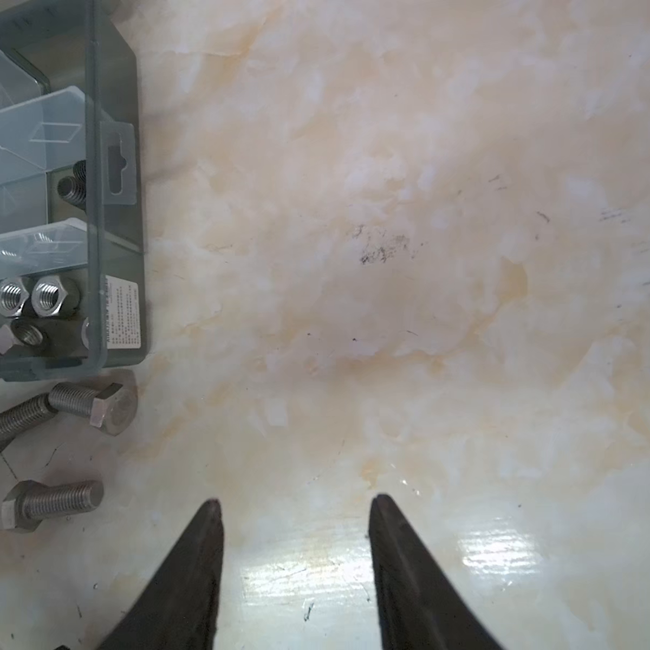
is the silver bolt seen at (x=109, y=407) left of the jaws
(Y/N)
=> Y
Along the direction of approach, how far does the silver bolt seen at (x=109, y=407) lie ahead of the tips (mm)? Leave out the unit.
=> 94
